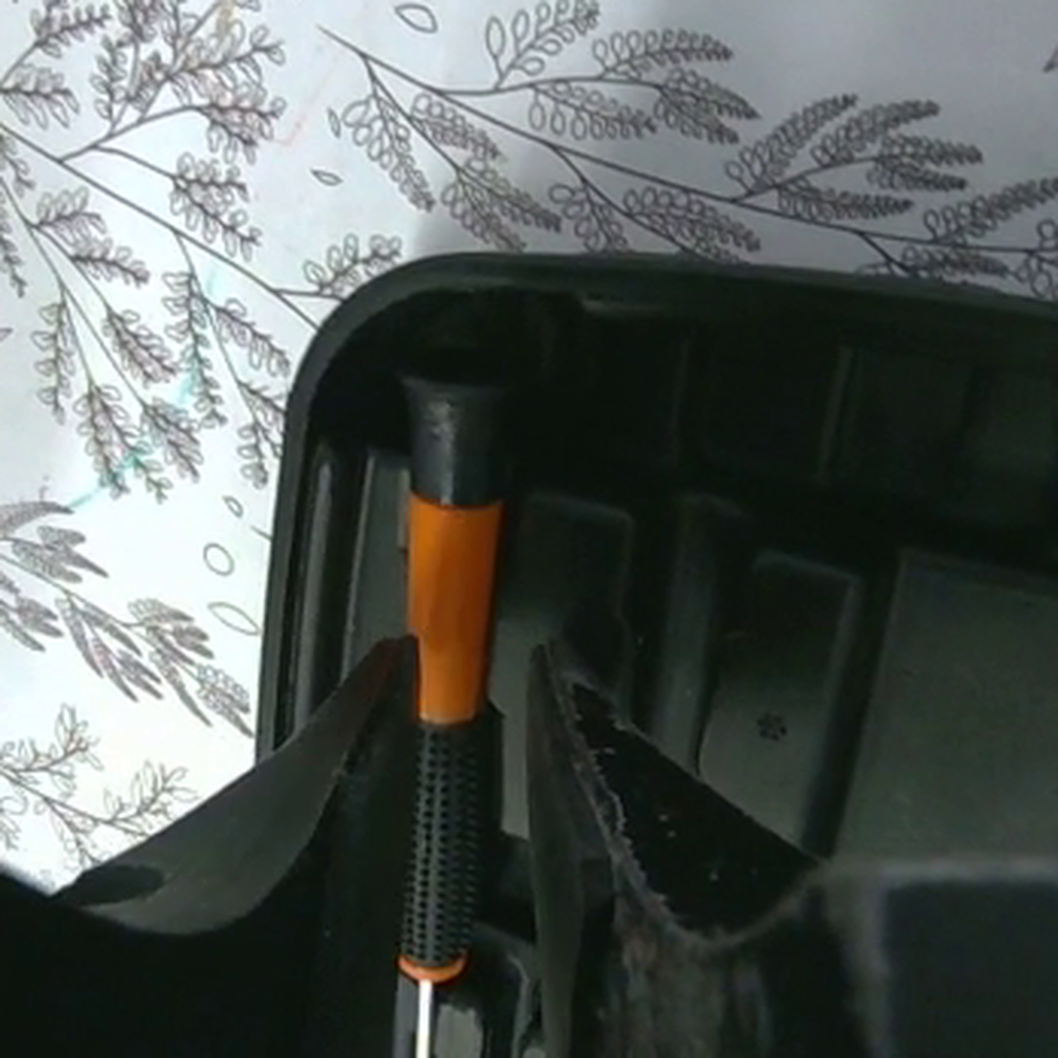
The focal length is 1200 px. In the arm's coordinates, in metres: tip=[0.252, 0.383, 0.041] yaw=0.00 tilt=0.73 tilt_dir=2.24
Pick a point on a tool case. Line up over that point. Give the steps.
Tool case: at (852, 527)
Where the gripper would land: (487, 653)
Error right in the image ≈ 0.041 m
Error up in the image ≈ 0.019 m
Image right, in the arm's axes = (cos(yaw), sin(yaw)) = (cos(0.00), sin(0.00)) = (1.000, 0.000)
Image up, in the arm's axes = (-sin(yaw), cos(yaw)) = (0.000, 1.000)
Move = error right · image right + error up · image up = 0.041 · (1.000, 0.000) + 0.019 · (0.000, 1.000) = (0.041, 0.019) m
Target = tip + move = (0.252, 0.383) + (0.041, 0.019) = (0.293, 0.402) m
Distance to move = √(0.041² + 0.019²) = 0.045 m
Lined up to begin with (within 0.02 m)? 0.045 ≥ 0.02, so no
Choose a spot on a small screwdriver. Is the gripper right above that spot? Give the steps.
Small screwdriver: at (454, 506)
Where the gripper would land: (487, 653)
Error right in the image ≈ -0.003 m
Error up in the image ≈ 0.020 m
Image right, in the arm's axes = (cos(yaw), sin(yaw)) = (cos(0.00), sin(0.00)) = (1.000, 0.000)
Image up, in the arm's axes = (-sin(yaw), cos(yaw)) = (0.000, 1.000)
Move = error right · image right + error up · image up = -0.003 · (1.000, 0.000) + 0.020 · (0.000, 1.000) = (-0.003, 0.020) m
Target = tip + move = (0.252, 0.383) + (-0.003, 0.020) = (0.249, 0.403) m
Distance to move = √((-0.003)² + 0.020²) = 0.02022 m
Lined up (within 0.02 m)? 0.02022 ≥ 0.02, so no
